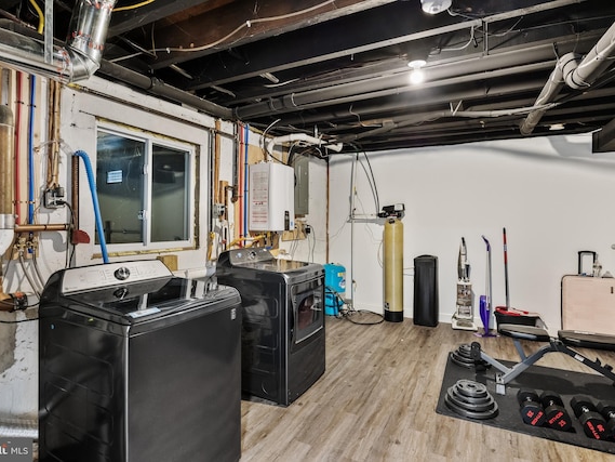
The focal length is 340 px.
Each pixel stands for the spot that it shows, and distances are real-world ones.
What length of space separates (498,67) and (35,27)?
3.09m

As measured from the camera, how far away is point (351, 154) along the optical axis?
5.47 m

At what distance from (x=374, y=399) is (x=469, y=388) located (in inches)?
29.1

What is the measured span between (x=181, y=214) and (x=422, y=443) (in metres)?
2.77

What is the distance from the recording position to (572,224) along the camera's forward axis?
14.0 ft

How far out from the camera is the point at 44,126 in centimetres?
211

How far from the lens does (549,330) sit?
436cm

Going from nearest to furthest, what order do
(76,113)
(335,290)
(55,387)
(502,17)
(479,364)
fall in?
(55,387), (502,17), (76,113), (479,364), (335,290)

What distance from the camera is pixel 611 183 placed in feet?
13.4

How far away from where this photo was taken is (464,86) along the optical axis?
303 cm

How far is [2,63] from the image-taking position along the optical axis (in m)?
1.53

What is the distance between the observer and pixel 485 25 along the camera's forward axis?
6.90 feet

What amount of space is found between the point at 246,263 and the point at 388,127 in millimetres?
2233

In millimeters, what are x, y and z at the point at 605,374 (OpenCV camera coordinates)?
(2351, 1133, 2700)

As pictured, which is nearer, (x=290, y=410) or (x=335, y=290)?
(x=290, y=410)

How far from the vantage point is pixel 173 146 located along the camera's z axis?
3.15 m

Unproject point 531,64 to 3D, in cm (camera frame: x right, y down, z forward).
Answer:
(158, -118, 241)

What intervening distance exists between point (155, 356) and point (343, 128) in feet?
11.6

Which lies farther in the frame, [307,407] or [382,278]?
[382,278]

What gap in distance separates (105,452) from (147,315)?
60 cm

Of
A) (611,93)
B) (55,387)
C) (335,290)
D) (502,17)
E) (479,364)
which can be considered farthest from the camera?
(335,290)

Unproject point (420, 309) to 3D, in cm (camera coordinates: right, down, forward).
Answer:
(157, 110, 473)

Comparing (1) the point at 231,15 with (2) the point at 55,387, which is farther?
(1) the point at 231,15
